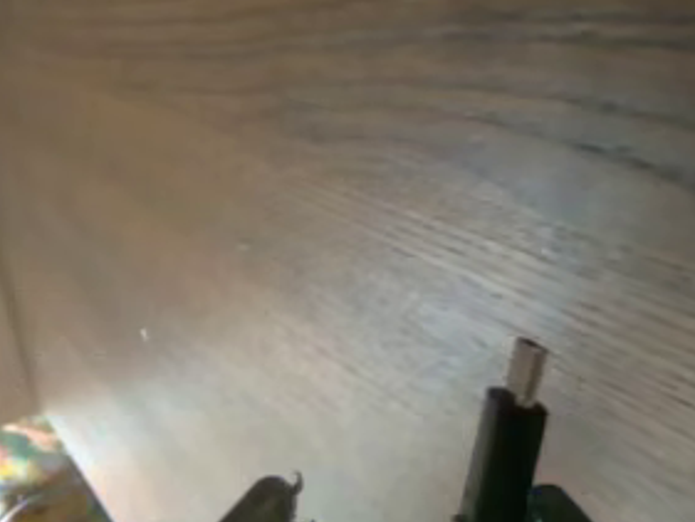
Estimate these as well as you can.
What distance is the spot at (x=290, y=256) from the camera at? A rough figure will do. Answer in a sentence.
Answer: From where the picture was taken, the spot at (x=290, y=256) is about 22 centimetres away.
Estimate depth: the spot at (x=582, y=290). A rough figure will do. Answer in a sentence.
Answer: The image puts the spot at (x=582, y=290) at a depth of 13 centimetres.
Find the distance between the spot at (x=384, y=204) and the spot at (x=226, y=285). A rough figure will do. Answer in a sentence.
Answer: Going straight from the spot at (x=384, y=204) to the spot at (x=226, y=285) covers 11 centimetres.
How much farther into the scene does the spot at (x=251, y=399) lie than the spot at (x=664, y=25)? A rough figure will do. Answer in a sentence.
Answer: How much farther the spot at (x=251, y=399) is than the spot at (x=664, y=25) from the camera: 19 centimetres.
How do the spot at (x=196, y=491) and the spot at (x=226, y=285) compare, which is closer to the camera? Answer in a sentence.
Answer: Looking at the spot at (x=196, y=491) and the spot at (x=226, y=285), the camera sits closer to the spot at (x=226, y=285).
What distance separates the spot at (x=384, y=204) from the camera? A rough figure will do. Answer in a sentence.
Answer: The distance from the camera to the spot at (x=384, y=204) is 17 centimetres.
